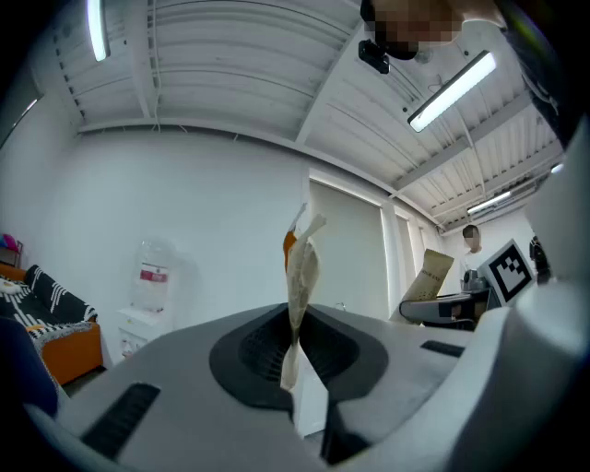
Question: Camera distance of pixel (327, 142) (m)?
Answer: about 1.60 meters

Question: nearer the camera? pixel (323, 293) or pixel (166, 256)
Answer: pixel (166, 256)

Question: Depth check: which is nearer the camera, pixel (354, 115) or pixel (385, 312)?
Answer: pixel (354, 115)

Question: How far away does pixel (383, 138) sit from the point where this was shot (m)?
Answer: about 1.43 meters

